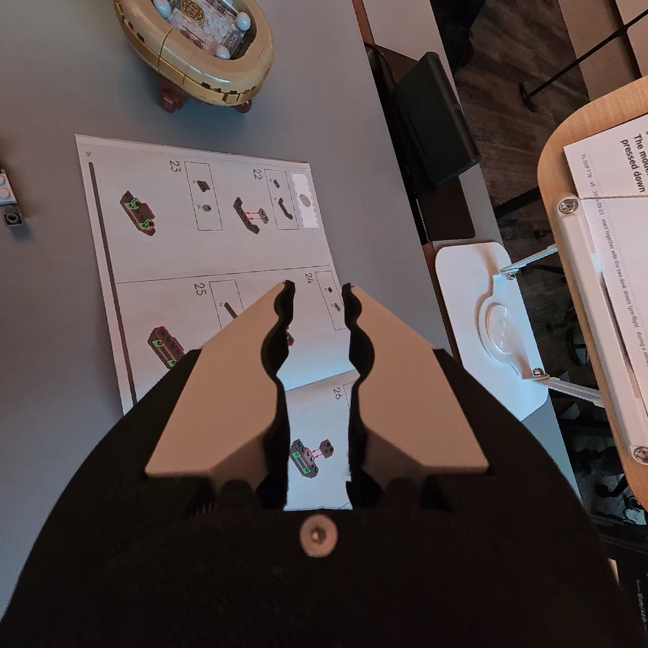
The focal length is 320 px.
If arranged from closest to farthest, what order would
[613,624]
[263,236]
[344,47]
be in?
[613,624] < [263,236] < [344,47]

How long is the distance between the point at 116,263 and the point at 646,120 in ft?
1.245

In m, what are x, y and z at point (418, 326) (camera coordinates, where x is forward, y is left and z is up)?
(0.338, -0.099, -0.001)

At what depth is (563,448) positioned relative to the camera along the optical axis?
1.461ft

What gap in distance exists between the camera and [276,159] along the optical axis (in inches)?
11.00

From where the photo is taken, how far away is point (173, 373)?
0.087 m

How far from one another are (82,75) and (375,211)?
254mm

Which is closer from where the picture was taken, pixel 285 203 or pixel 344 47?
pixel 285 203

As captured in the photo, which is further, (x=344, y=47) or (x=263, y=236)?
(x=344, y=47)

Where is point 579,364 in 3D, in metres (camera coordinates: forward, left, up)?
(2.072, -1.631, -0.249)

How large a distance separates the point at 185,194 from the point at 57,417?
16.1cm

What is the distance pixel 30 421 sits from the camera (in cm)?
17.1

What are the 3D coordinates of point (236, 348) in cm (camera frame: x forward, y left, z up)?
(9.5, 2.6, -0.7)

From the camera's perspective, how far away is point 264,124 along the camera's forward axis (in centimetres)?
27.9

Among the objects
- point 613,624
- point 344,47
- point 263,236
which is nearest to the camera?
point 613,624

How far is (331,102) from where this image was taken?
1.073 ft

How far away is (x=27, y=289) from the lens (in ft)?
0.586

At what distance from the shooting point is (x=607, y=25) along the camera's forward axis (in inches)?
155.40

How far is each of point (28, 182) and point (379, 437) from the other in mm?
243

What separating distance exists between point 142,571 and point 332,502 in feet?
0.760

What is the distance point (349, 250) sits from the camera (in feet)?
1.004

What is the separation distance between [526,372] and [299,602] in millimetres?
452
